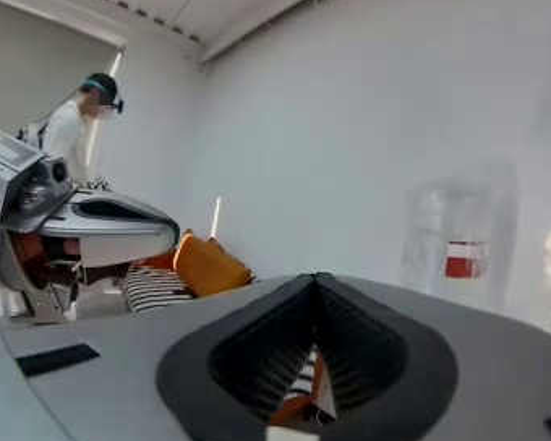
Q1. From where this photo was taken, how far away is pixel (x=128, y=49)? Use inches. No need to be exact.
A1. Pixel (x=128, y=49) has a depth from the camera of 83 inches.

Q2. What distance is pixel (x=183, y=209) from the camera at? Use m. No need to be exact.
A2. The range from the camera to pixel (x=183, y=209) is 2.60 meters.

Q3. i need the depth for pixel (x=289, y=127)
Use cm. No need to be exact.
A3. From where the picture was taken, pixel (x=289, y=127) is about 143 centimeters away.

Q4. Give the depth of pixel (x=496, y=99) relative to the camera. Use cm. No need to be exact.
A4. In camera coordinates, pixel (x=496, y=99) has a depth of 58 centimeters.

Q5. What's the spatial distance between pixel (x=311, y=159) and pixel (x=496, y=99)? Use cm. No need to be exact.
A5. The Euclidean distance from pixel (x=311, y=159) to pixel (x=496, y=99) measures 91 centimeters.

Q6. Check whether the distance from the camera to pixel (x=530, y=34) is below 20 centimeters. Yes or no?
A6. no

